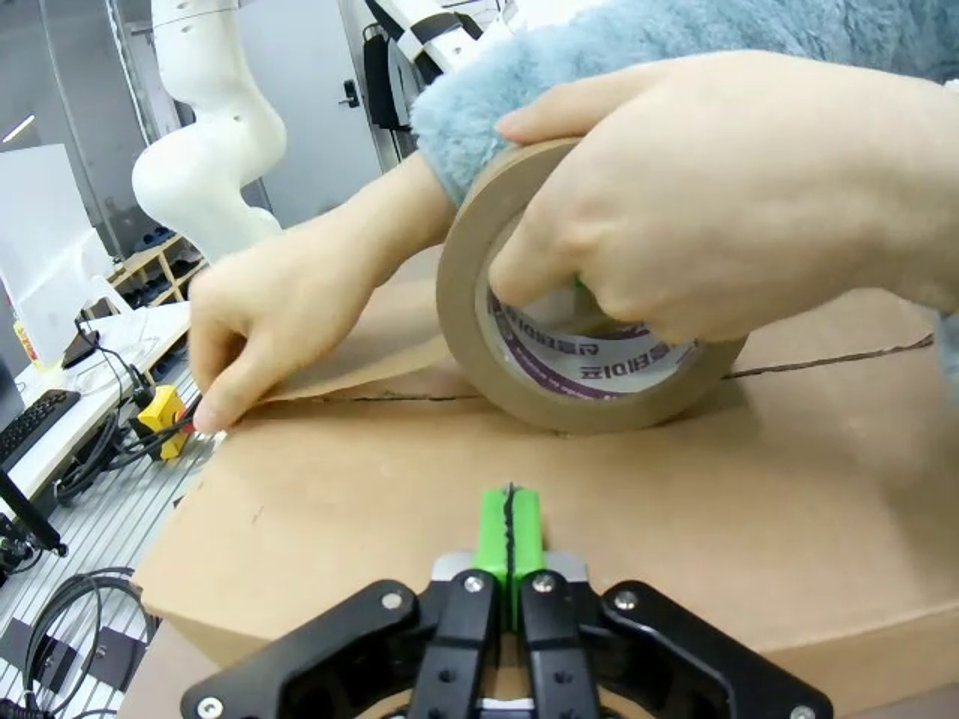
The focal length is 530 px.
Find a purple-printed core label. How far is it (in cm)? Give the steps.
Position in the image: (621, 363)
Endpoints: (501, 338), (671, 374)
Size in pixels = sqrt((671 - 501)^2 + (374 - 338)^2) = 174 px
True size: about 6.4 cm
Distance from the camera = focal length * true size / size in pixels = 530 * 6.4 / 174 = 19.5 cm
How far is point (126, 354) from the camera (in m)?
0.850
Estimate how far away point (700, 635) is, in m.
0.086
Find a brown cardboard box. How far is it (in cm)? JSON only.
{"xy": [790, 510], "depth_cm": 14.6}
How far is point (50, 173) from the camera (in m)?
0.837
